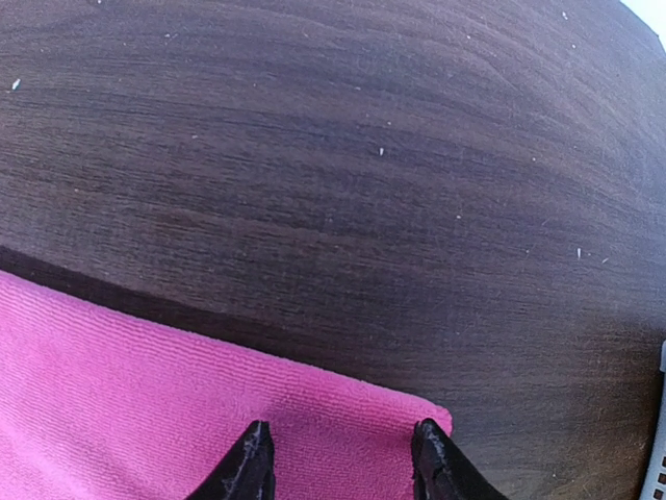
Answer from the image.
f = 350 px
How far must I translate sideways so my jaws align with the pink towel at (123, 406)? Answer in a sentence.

The TCP must translate sideways to align with the pink towel at (123, 406), by 2.6 inches to the left.

